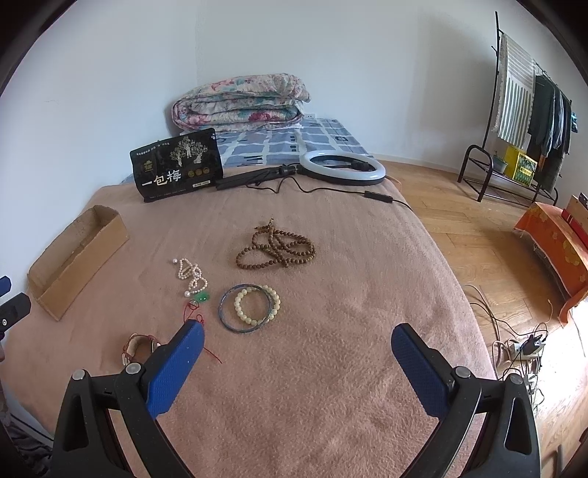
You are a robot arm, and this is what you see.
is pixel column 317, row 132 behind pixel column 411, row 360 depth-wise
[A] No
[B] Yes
B

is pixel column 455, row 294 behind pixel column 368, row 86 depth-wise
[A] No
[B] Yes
A

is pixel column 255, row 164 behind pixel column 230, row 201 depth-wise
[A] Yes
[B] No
A

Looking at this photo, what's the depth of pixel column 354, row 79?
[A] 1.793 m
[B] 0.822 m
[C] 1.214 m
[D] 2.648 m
C

